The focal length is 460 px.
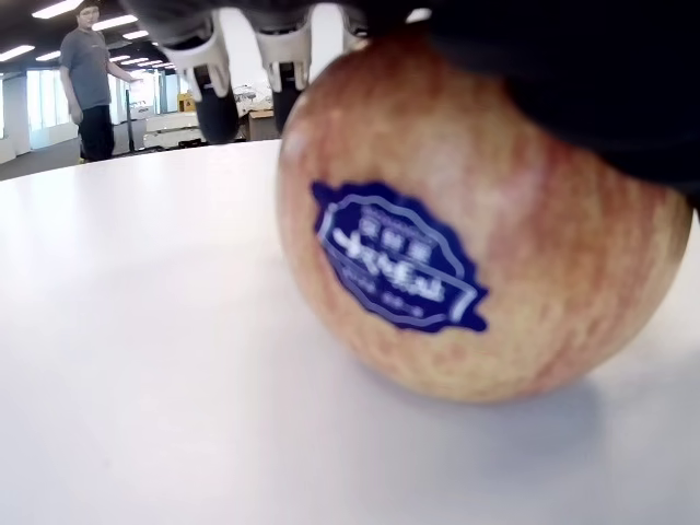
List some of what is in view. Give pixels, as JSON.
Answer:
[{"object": "apple", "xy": [481, 230]}, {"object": "dark blue sticker", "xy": [399, 264]}]

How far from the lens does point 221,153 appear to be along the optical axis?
1.422 feet
